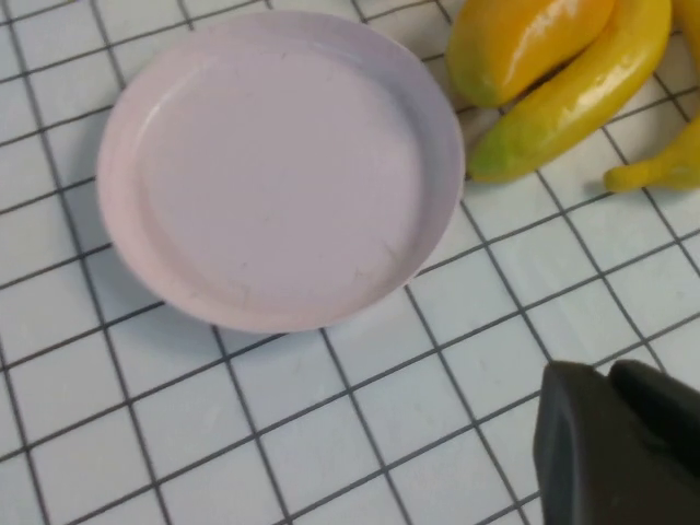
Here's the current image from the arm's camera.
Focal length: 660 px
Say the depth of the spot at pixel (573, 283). 13.2 inches
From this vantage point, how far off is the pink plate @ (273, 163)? 13.6 inches
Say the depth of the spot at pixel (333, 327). 12.6 inches
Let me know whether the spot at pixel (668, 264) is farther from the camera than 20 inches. nope
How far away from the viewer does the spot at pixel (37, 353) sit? 12.3 inches
